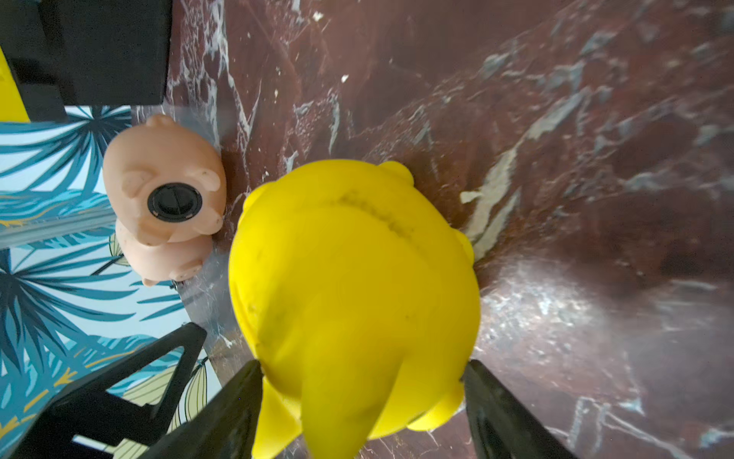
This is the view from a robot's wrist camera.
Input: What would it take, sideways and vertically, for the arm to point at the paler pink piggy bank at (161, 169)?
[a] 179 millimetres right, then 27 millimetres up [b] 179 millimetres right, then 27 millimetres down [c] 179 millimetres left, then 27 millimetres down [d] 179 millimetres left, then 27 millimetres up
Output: d
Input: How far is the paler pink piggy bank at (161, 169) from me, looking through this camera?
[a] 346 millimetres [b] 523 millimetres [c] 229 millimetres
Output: c
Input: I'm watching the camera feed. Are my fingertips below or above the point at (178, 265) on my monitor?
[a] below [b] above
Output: a
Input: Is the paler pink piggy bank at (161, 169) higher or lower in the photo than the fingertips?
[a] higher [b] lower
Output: a
